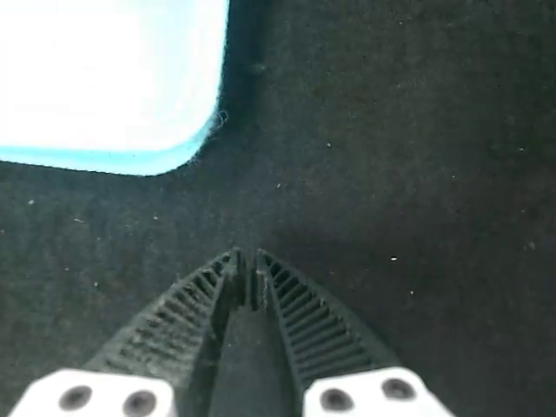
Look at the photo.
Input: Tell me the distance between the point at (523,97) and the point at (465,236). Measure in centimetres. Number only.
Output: 5.7
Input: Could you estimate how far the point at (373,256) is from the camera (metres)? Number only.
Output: 0.131
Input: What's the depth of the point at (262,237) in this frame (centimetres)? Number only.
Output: 13.4
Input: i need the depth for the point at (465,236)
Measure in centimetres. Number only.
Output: 13.2
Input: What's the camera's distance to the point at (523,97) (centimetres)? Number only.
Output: 14.2
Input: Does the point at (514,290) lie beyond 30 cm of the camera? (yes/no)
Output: No.
